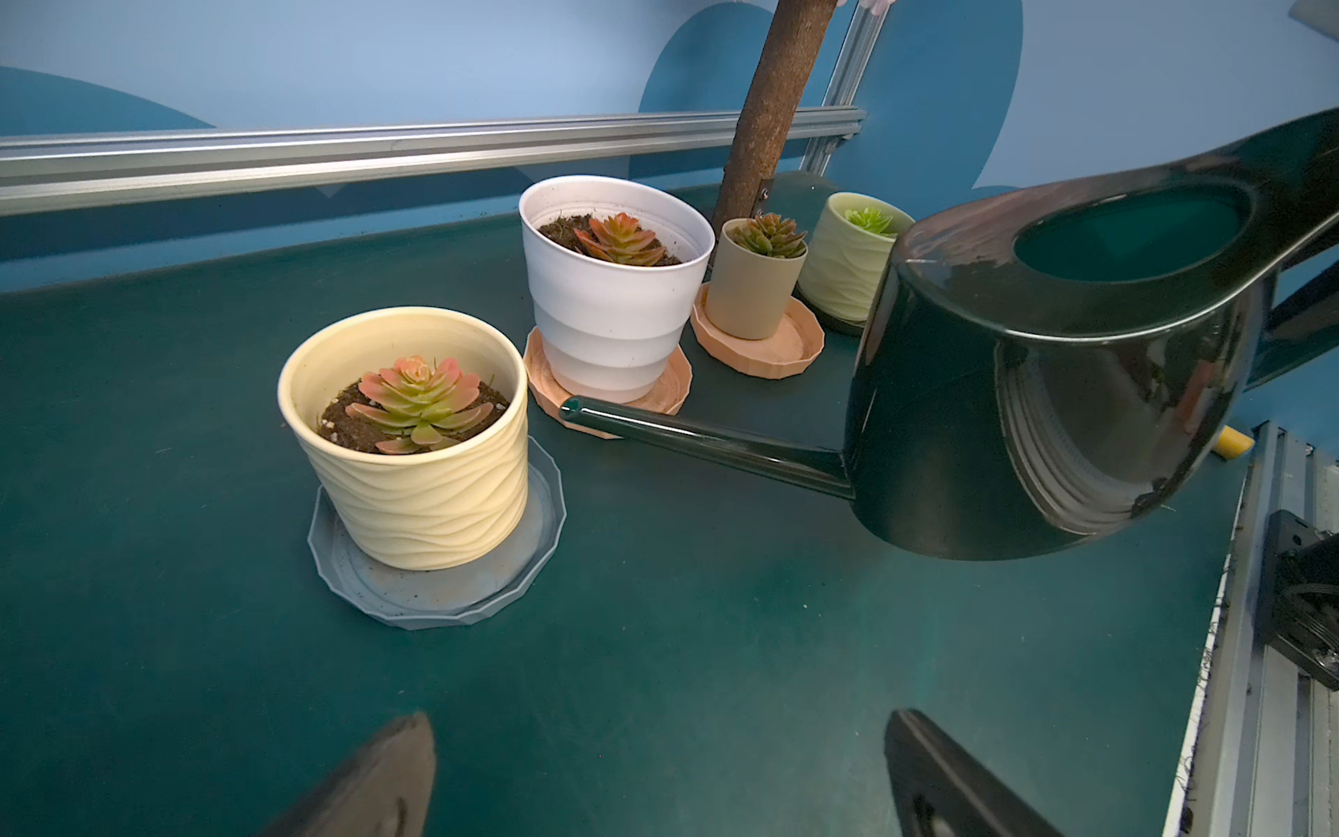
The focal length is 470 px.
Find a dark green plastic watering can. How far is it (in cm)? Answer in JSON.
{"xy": [1052, 376], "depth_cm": 15.5}
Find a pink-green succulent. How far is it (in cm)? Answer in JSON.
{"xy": [420, 399], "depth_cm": 23.1}
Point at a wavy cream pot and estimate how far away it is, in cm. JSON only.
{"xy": [426, 501], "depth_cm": 21.4}
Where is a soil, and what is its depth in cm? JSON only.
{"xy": [346, 430], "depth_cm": 22.6}
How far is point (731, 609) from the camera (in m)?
0.286
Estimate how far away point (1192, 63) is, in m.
0.494
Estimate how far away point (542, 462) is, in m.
0.308
